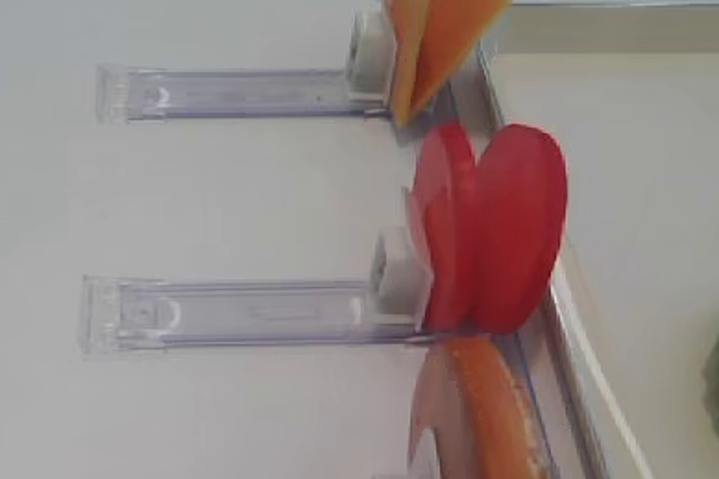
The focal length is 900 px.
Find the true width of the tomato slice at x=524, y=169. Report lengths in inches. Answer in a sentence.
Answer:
It measures about 1.1 in.
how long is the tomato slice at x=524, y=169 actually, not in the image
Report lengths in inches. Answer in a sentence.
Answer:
I'd guess 3.1 in.
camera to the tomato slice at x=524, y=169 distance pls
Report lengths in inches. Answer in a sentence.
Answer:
The tomato slice at x=524, y=169 sits about 13.4 in away.
